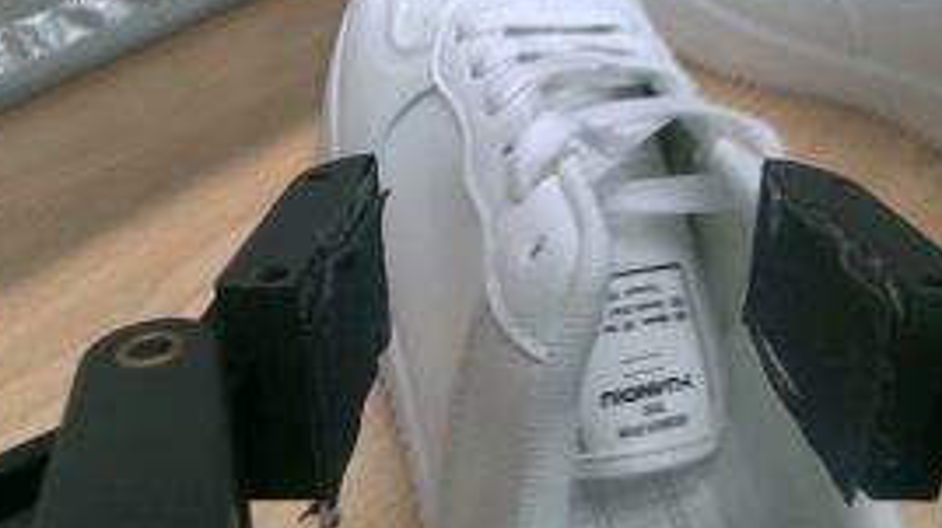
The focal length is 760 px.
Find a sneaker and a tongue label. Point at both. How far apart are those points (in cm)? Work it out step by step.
Sneaker: pixel (642, 522), depth: about 17.6 cm
Tongue label: pixel (649, 428), depth: about 16.8 cm
Difference in the image plane: about 2.4 cm
Depth difference = 17.6 - 16.8 = 0.8 cm
Straight-line distance = sqrt(difference in the image plane^2 + depth difference^2) = sqrt(2.4^2 + 0.8^2) = 2.5 cm
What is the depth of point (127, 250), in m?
0.215
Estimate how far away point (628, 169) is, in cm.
17.1
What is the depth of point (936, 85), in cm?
26.8
